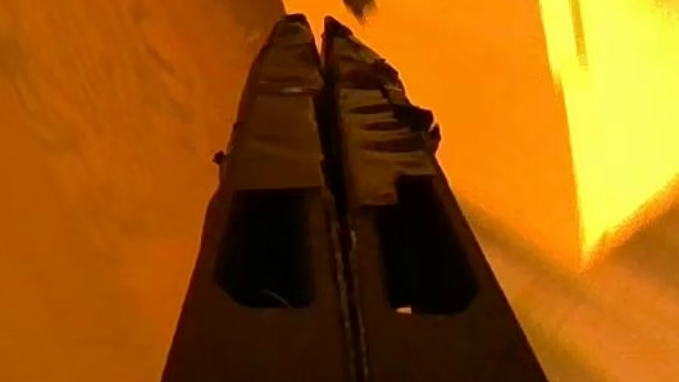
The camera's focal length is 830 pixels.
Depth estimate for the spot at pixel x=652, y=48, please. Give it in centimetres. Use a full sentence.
The range from the camera to the spot at pixel x=652, y=48 is 43.8 centimetres.

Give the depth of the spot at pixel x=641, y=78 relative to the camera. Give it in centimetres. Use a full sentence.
The range from the camera to the spot at pixel x=641, y=78 is 44.5 centimetres.

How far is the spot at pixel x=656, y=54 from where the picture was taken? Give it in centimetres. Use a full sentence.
The spot at pixel x=656, y=54 lies at roughly 44.2 centimetres from the camera.

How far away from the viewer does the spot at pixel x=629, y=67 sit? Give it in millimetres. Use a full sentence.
The z-distance from the camera to the spot at pixel x=629, y=67 is 436 millimetres.

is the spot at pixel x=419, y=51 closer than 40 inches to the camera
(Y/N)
Y

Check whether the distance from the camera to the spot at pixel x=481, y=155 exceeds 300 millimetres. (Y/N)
Y

